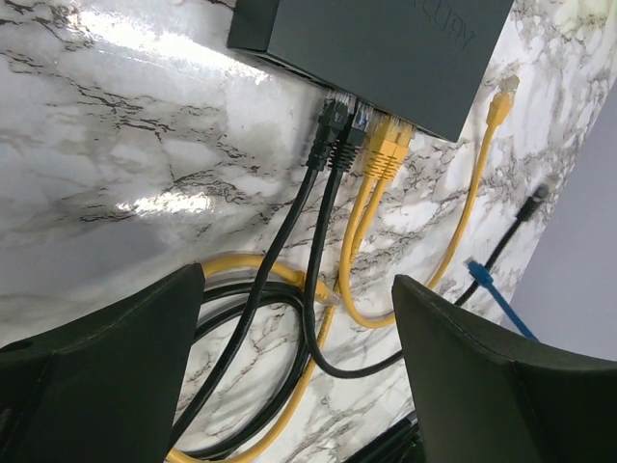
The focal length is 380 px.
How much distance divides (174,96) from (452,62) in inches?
5.77

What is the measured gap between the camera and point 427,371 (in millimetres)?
100

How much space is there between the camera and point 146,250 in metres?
0.152

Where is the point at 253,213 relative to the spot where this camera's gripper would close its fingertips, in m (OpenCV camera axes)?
(-0.022, -0.030, 0.033)

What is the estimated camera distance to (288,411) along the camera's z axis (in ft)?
0.888

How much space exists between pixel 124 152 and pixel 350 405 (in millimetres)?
314

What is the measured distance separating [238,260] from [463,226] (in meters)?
0.251

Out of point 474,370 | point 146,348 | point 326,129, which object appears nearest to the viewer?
point 474,370

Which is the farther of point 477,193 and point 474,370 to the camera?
point 477,193

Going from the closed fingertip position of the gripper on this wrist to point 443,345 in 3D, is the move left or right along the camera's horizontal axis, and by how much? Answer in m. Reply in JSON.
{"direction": "right", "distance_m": 0.038}

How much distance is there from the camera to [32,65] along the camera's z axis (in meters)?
0.105

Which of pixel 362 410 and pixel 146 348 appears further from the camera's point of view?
pixel 362 410

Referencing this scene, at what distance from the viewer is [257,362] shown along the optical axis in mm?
233

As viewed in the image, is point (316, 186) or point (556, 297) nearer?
point (316, 186)

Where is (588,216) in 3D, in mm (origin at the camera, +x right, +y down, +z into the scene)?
(450, -32, 605)

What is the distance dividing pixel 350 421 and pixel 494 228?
266mm

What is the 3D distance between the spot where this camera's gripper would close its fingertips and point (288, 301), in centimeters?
7.2

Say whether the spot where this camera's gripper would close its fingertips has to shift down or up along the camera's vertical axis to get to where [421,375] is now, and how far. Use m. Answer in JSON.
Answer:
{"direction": "down", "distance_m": 0.020}

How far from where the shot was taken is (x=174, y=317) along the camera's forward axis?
0.116 metres

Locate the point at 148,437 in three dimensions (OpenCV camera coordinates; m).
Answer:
(-0.043, 0.053, 0.098)

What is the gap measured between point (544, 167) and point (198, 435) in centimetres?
48.8

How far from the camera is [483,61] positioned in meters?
0.221

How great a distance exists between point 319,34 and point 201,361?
0.164m

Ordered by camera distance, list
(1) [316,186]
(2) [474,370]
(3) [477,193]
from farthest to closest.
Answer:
(3) [477,193] → (1) [316,186] → (2) [474,370]

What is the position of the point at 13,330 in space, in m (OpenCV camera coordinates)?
(-0.104, 0.033, 0.130)

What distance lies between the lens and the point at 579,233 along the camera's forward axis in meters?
0.615

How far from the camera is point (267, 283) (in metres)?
0.200
